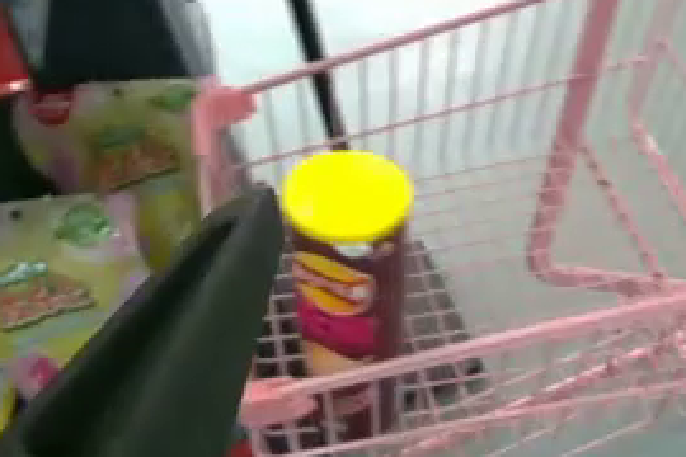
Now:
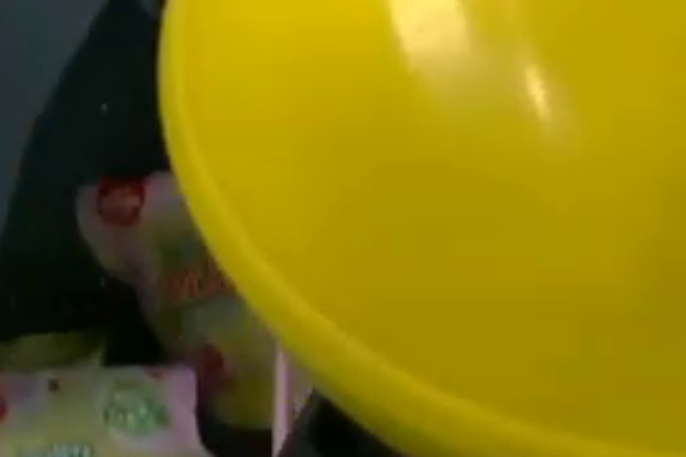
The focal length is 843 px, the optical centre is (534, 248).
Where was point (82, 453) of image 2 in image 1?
[37, 268]
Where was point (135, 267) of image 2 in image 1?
[63, 158]
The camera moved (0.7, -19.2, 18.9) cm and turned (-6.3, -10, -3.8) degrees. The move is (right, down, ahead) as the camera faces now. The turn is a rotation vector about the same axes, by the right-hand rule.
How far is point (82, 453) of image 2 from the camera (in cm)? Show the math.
Match in image 1: (37, 268)
Lens distortion: small
Without the rotation = (37, 268) rotated by (6.3, 10, 3.8) degrees = (219, 151)
Parallax in y = 151 − 453 = -302 px
Pixels from centre = 151 − 248 = -97 px
Depth = (focal length × move down − pixels from centre × move ahead) ÷ parallax = (843 × (-19.2) − (-97) × 18.9) ÷ (-302) = (-16185.6 − (-1833.3)) ÷ (-302) = -14352.3 ÷ (-302) = 47.5 cm
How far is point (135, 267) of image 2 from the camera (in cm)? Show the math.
Match in image 1: (63, 158)
Lens distortion: small
Without the rotation = (63, 158) rotated by (6.3, 10, 3.8) degrees = (243, 48)
Parallax in y = 48 − 267 = -219 px
Pixels from centre = 48 − 248 = -200 px
Depth = (focal length × move down − pixels from centre × move ahead) ÷ parallax = (843 × (-19.2) − (-200) × 18.9) ÷ (-219) = (-16185.6 − (-3780)) ÷ (-219) = -12405.6 ÷ (-219) = 56.6 cm
